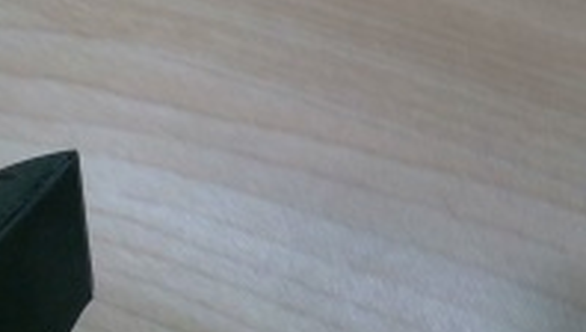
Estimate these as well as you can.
> Determine whether the surface at (96, 111) is positioned farther from the camera than the surface at (477, 197). Return a boolean.
True
> How much is the distance from the surface at (96, 111) to the surface at (477, 197)? Roughly is fine.
0.09m
> Is the surface at (374, 229) nearer to the camera than the surface at (152, 7), or the other way round?
The surface at (374, 229)
> Find the real distance, not the image one, between the surface at (152, 7) and the surface at (179, 137). Roughly is fine.
0.04m
> Estimate depth: the surface at (36, 66). Roughly is fine.
0.16m
> Does the surface at (338, 155) fall at a range of less than 0.3m from the camera? Return a boolean.
True
